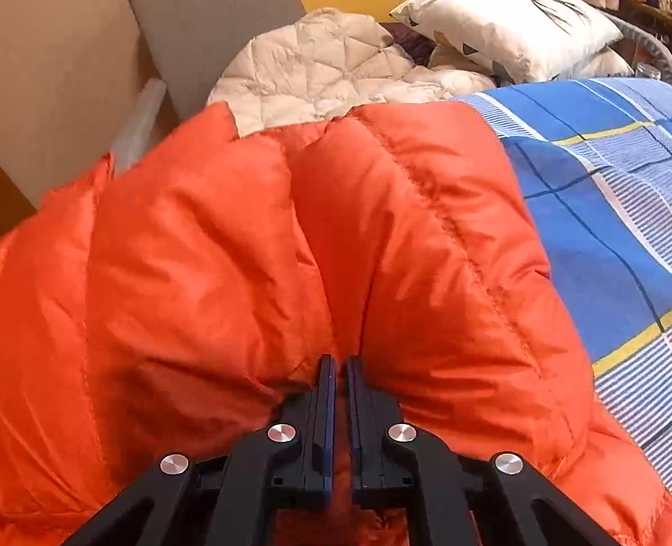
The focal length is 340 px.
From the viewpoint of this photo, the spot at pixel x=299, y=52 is 0.57m away.
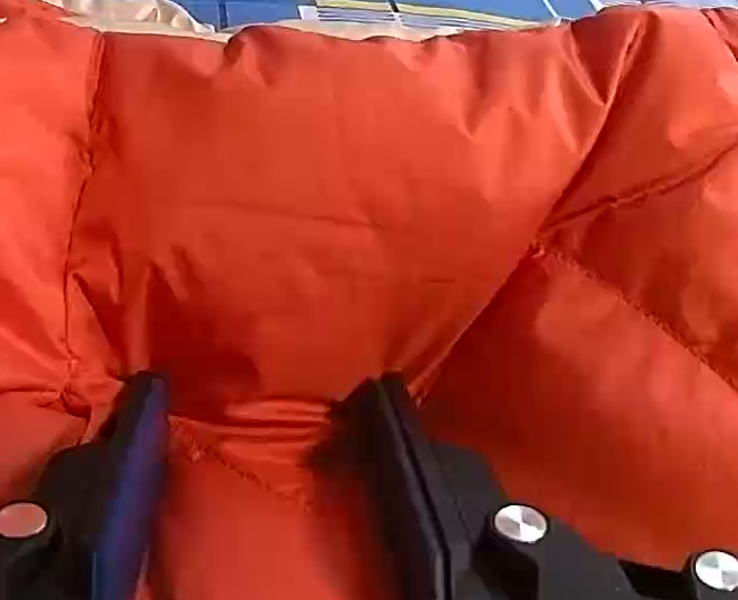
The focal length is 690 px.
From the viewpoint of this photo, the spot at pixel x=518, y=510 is 0.08m away.
